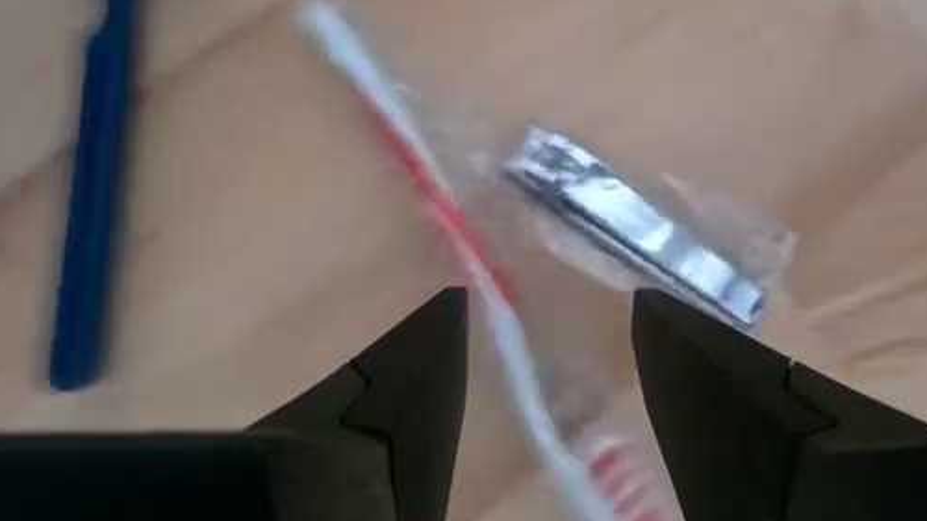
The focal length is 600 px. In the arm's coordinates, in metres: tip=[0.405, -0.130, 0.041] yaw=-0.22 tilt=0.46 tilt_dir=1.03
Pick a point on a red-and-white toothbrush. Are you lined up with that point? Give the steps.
Red-and-white toothbrush: at (460, 227)
Spot straight below the gripper: (513, 305)
Error right in the picture: about -0.014 m
Error up in the picture: about 0.020 m
Picture right, in the arm's axes = (cos(yaw), sin(yaw)) = (cos(-0.22), sin(-0.22)) = (0.976, -0.218)
Picture up, in the arm's axes = (-sin(yaw), cos(yaw)) = (0.218, 0.976)
Move = error right * picture right + error up * picture up = -0.014 * (0.976, -0.218) + 0.020 * (0.218, 0.976) = (-0.009, 0.023) m
Target = tip + move = (0.405, -0.130) + (-0.009, 0.023) = (0.396, -0.107) m
Distance to move = sqrt((-0.009)^2 + 0.023^2) = 0.025 m
Lined up (within 0.02 m)? 0.025 >= 0.02, so no
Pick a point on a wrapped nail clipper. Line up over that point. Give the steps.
Wrapped nail clipper: at (633, 228)
Spot straight below the gripper: (513, 305)
Error right in the picture: about 0.027 m
Error up in the picture: about 0.019 m
Picture right, in the arm's axes = (cos(yaw), sin(yaw)) = (cos(-0.22), sin(-0.22)) = (0.976, -0.218)
Picture up, in the arm's axes = (-sin(yaw), cos(yaw)) = (0.218, 0.976)
Move = error right * picture right + error up * picture up = 0.027 * (0.976, -0.218) + 0.019 * (0.218, 0.976) = (0.030, 0.013) m
Target = tip + move = (0.405, -0.130) + (0.030, 0.013) = (0.435, -0.117) m
Distance to move = sqrt(0.030^2 + 0.013^2) = 0.033 m
Lined up before the move (within 0.02 m)? 0.033 >= 0.02, so no
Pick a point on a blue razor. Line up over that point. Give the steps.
Blue razor: at (88, 154)
Spot straight below the gripper: (513, 305)
Error right in the picture: about -0.101 m
Error up in the picture: about 0.036 m
Picture right, in the arm's axes = (cos(yaw), sin(yaw)) = (cos(-0.22), sin(-0.22)) = (0.976, -0.218)
Picture up, in the arm's axes = (-sin(yaw), cos(yaw)) = (0.218, 0.976)
Move = error right * picture right + error up * picture up = -0.101 * (0.976, -0.218) + 0.036 * (0.218, 0.976) = (-0.091, 0.057) m
Target = tip + move = (0.405, -0.130) + (-0.091, 0.057) = (0.314, -0.073) m
Distance to move = sqrt((-0.091)^2 + 0.057^2) = 0.107 m
Lined up before the move (within 0.02 m)? 0.107 >= 0.02, so no
